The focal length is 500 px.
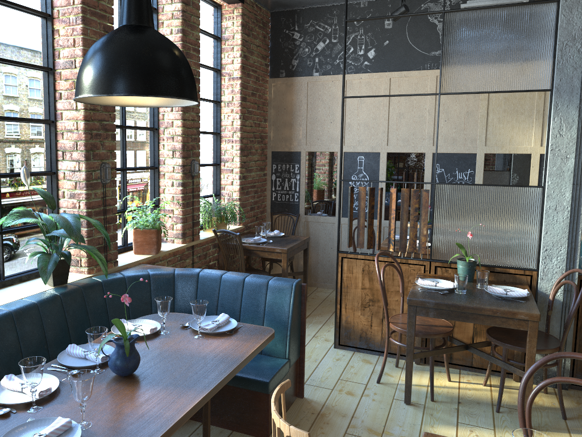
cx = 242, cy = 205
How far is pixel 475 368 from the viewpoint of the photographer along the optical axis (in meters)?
3.79

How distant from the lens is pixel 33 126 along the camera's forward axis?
3.24 meters

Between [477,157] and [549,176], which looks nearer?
[549,176]

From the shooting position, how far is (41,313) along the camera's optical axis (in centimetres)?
278

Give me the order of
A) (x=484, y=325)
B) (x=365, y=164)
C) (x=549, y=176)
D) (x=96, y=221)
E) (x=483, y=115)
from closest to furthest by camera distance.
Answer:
1. (x=96, y=221)
2. (x=549, y=176)
3. (x=484, y=325)
4. (x=483, y=115)
5. (x=365, y=164)

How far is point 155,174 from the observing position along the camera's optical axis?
4501 mm

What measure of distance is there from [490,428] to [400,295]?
3.46 feet

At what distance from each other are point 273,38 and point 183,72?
4335mm

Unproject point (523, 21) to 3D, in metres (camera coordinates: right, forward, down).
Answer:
(1.94, 3.48, -1.27)

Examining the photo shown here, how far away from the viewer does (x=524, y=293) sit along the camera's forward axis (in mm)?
3232

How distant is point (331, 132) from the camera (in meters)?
5.85

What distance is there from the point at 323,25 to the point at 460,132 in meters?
1.96

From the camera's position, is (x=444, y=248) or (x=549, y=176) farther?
(x=444, y=248)

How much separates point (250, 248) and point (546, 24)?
302 cm

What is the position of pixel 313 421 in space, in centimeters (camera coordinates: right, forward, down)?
(44, 309, 133)

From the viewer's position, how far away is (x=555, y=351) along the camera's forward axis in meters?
3.12

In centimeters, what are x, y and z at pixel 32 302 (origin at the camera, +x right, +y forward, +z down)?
(-116, 276, 53)

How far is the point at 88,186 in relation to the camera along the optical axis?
3.32m

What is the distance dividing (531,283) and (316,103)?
10.3 ft

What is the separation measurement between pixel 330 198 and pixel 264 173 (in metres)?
0.86

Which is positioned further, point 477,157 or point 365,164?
point 365,164

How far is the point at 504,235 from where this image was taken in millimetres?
3653

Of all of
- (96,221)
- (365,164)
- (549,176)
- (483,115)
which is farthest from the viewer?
(365,164)
